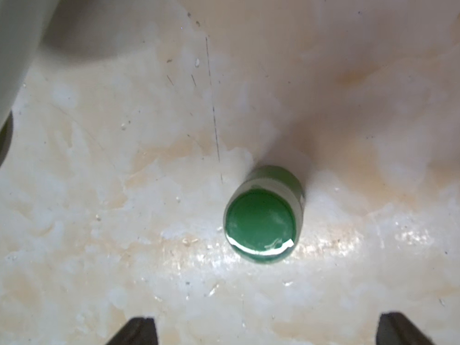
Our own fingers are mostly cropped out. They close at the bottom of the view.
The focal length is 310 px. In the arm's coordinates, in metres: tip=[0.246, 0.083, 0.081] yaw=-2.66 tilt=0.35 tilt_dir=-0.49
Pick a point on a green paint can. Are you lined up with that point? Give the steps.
Green paint can: at (264, 209)
Where the gripper would land: (292, 241)
Error right in the image ≈ -0.007 m
Error up in the image ≈ 0.027 m
Image right, in the arm's axes = (cos(yaw), sin(yaw)) = (cos(-2.66), sin(-2.66)) = (-0.886, -0.463)
Image up, in the arm's axes = (-sin(yaw), cos(yaw)) = (0.463, -0.886)
Move = error right * image right + error up * image up = -0.007 * (-0.886, -0.463) + 0.027 * (0.463, -0.886) = (0.019, -0.021) m
Target = tip + move = (0.246, 0.083) + (0.019, -0.021) = (0.265, 0.062) m
Length of the move = sqrt(0.019^2 + (-0.021)^2) = 0.028 m
Lined up (within 0.02 m)? 0.028 >= 0.02, so no
